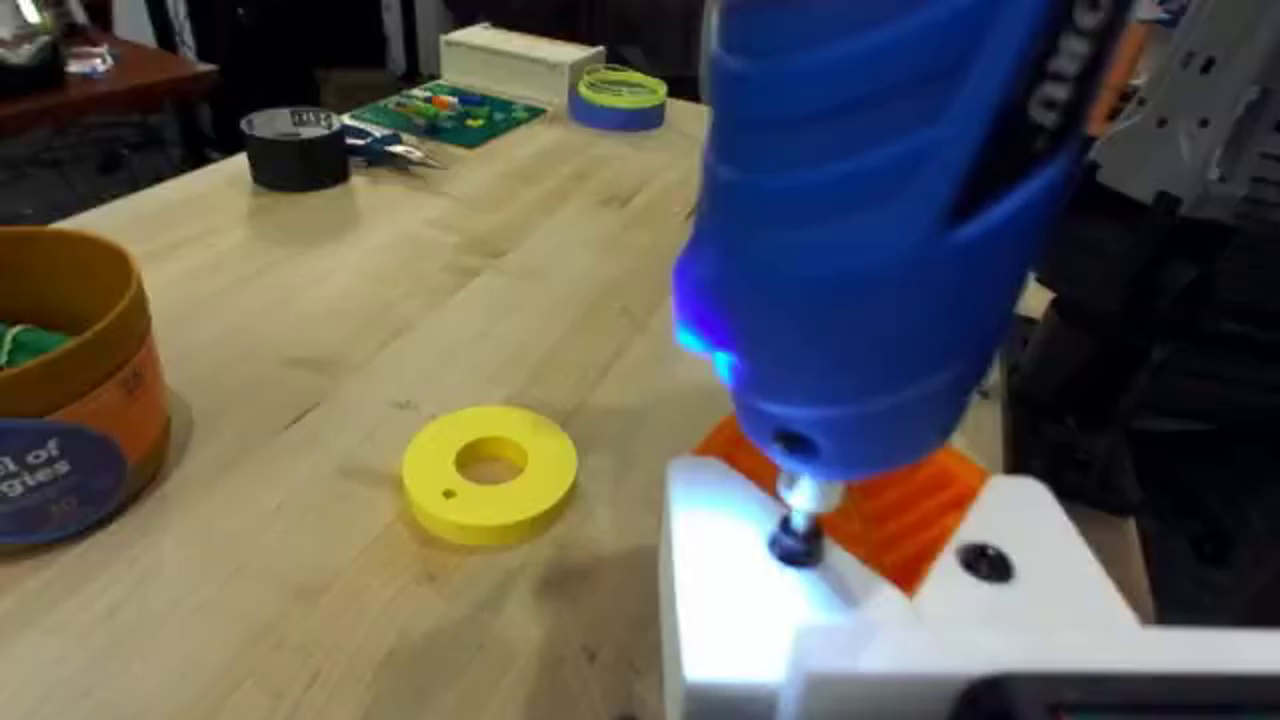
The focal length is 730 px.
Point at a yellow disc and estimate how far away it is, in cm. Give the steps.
Pixel: (473, 513)
Edge pixels: (403, 476), (575, 476)
Apparent size = 575 - 403 = 172 px
Physical size ~ 8.5 cm
Distance from the camera = focal length * physical size / apparent size = 730 * 8.5 / 172 = 36.1 cm
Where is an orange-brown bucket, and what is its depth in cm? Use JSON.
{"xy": [83, 399], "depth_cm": 29.8}
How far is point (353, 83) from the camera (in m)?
2.309
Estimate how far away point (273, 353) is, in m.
0.456
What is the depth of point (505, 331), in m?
0.499
